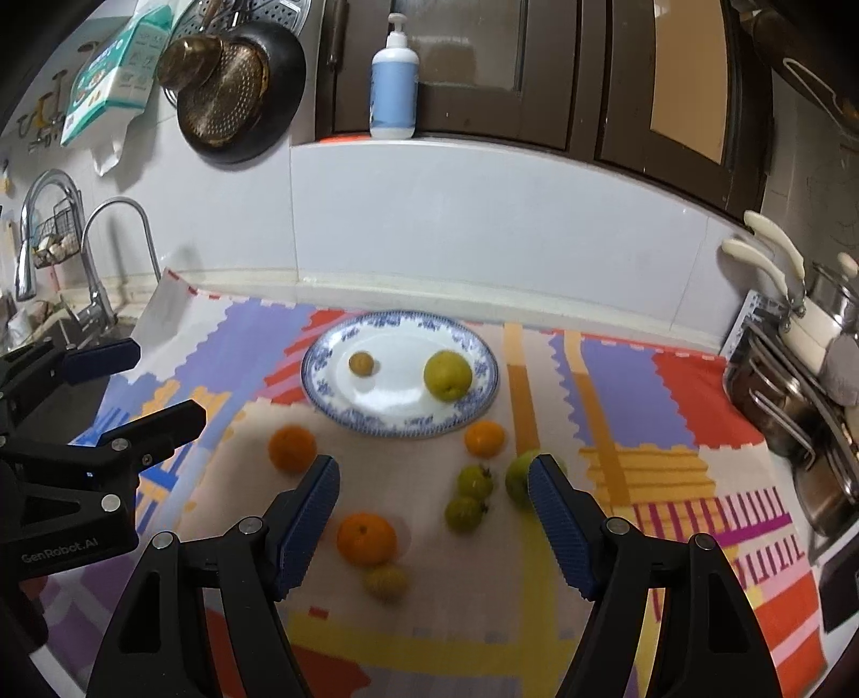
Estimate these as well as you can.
Relative to the small brownish fruit near (361, 364), is the soap dispenser bottle up or down in the image?
(A) up (B) down
A

Relative to the small yellowish fruit near (385, 583), is the blue-and-white patterned plate near (317, 387) farther from or closer to the camera?
(A) farther (B) closer
A

To place the yellow-green apple near (447, 375) at the blue-and-white patterned plate near (317, 387), which direction across the image would it travel, left or right?
(A) right (B) left
B

Using the small yellowish fruit near (385, 583) as the origin, is the larger orange near (291, 449) up or down along the image's vertical axis?
(A) down (B) up
B

